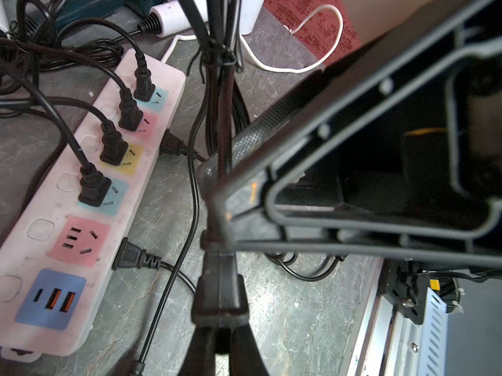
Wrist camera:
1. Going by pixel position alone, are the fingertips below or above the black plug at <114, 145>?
below
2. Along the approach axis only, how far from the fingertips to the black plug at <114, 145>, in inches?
5.0 inches
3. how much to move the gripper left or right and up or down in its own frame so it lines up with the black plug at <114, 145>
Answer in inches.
3.9 inches to the left and 1.3 inches up
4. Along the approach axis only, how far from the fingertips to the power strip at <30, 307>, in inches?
1.4 inches
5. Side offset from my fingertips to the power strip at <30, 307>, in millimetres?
138 millimetres to the left
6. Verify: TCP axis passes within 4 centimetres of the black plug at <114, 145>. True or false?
false
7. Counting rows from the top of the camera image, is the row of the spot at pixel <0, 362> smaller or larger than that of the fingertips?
larger
